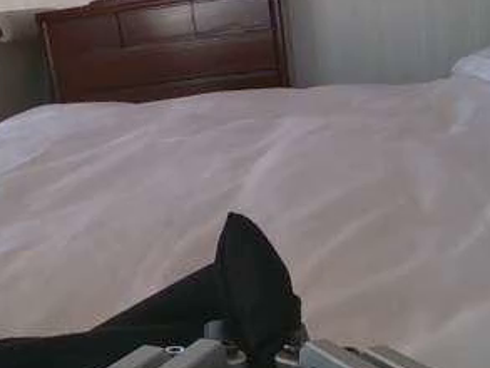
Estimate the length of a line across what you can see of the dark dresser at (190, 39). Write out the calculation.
Actual span ~ 111.0 cm
Edge pixels: (50, 55), (284, 30)
Apparent span = sqrt((284 - 50)**2 + (55 - 30)**2) = 235 px
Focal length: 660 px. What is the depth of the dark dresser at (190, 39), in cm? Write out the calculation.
Distance from the camera = focal length * actual span / apparent span = 660 * 111.0 / 235 = 311.7 cm
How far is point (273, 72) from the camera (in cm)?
297.0
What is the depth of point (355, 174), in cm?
74.1
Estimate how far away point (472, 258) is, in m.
0.524
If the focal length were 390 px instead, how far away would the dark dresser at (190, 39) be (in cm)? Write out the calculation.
Distance from the camera = focal length * actual span / apparent span = 390 * 111.0 / 235 = 184.2 cm
